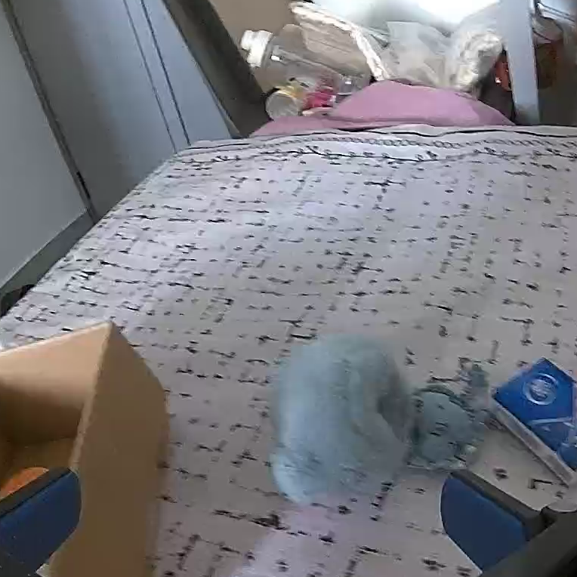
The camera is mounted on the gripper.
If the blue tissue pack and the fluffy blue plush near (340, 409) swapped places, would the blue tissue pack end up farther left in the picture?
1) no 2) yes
2

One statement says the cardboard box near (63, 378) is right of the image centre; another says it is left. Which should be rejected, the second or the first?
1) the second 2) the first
2

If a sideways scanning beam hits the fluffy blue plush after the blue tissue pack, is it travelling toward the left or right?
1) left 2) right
1

